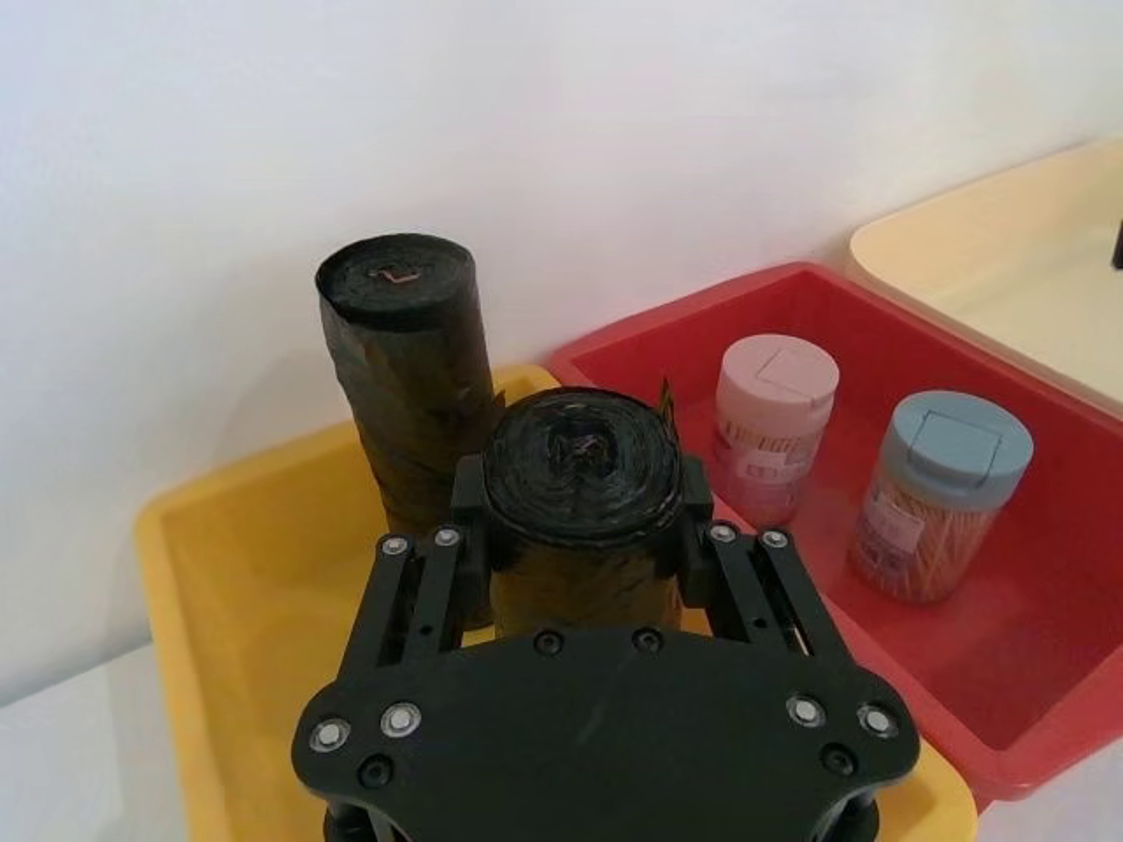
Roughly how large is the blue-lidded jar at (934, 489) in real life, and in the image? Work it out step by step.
Actual span: about 9.2 cm
Edges: (884, 590), (980, 399)
Apparent span = sqrt((980 - 884)^2 + (590 - 399)^2) = 214 px
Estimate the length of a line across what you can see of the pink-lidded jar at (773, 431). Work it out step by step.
Actual span: about 4.6 cm
Edges: (717, 419), (820, 441)
Apparent span = sqrt((820 - 717)^2 + (441 - 419)^2) = 105 px
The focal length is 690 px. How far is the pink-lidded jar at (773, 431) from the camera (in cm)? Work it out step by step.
Distance = focal length * actual span / apparent span = 690 * 4.6 / 105 = 30.2 cm
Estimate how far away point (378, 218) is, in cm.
25.2
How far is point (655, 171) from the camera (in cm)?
31.9
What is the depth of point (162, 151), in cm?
20.3
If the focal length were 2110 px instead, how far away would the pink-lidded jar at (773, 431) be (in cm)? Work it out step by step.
Distance = focal length * actual span / apparent span = 2110 * 4.6 / 105 = 92.4 cm
